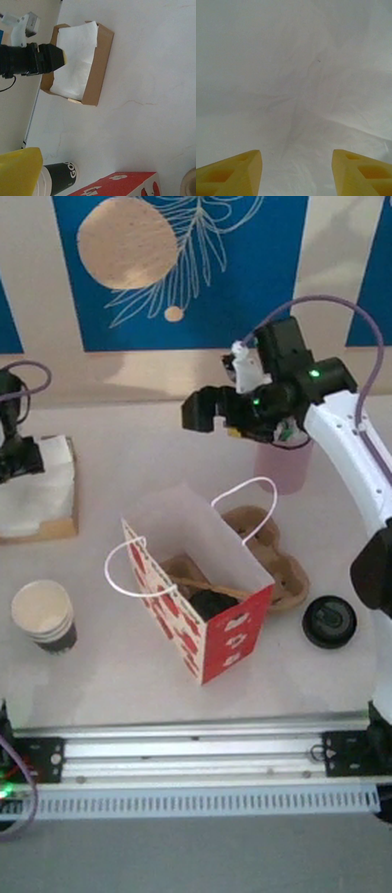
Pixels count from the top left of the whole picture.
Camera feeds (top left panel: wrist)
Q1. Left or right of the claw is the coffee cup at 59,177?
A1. left

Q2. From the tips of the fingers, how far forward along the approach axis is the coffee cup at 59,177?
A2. 19.7 cm

